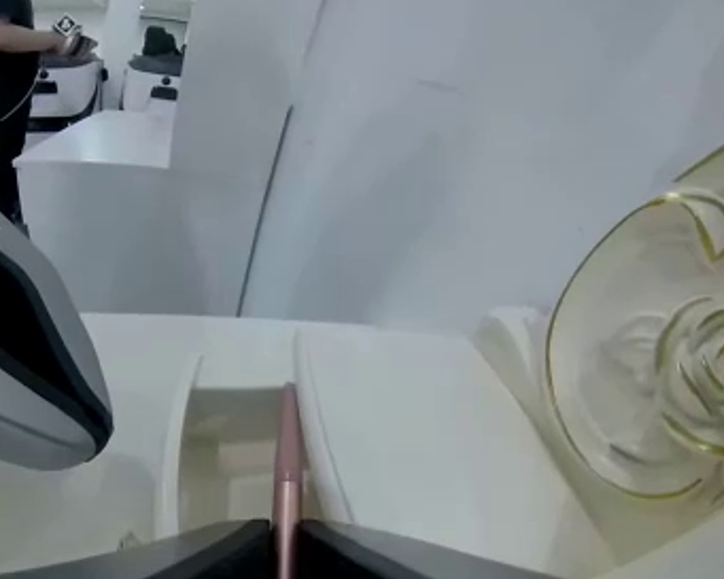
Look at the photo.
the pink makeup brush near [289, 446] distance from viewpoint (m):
0.109
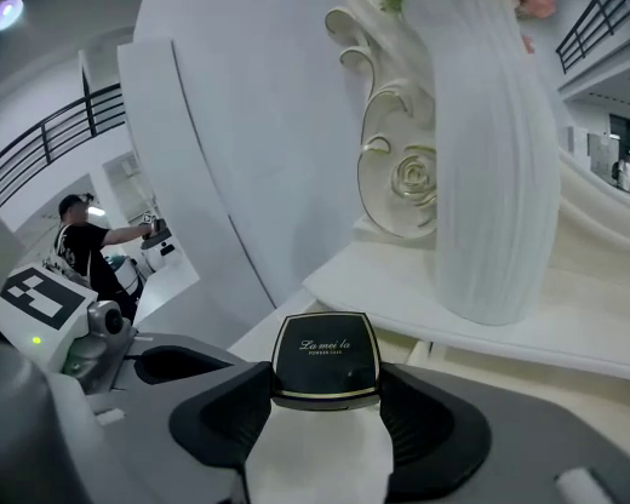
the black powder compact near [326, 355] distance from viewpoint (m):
0.103
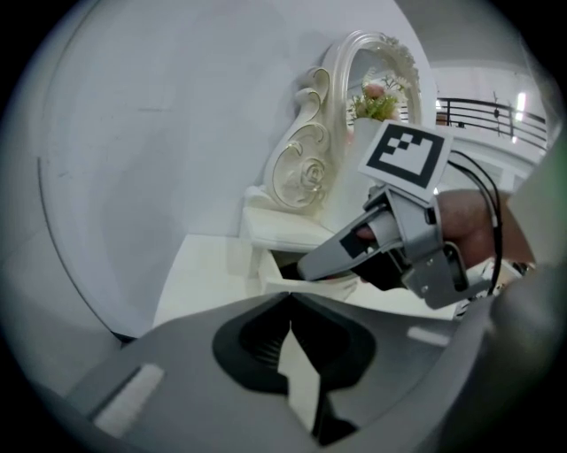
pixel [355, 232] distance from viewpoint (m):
0.109
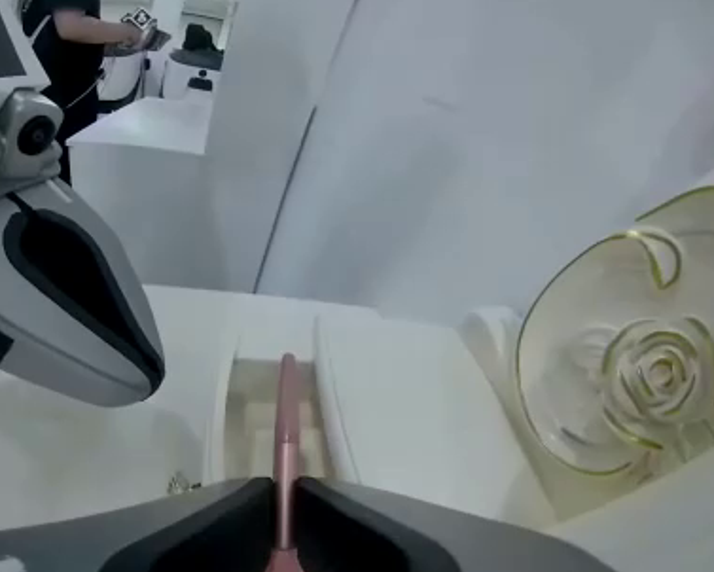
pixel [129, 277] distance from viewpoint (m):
0.109
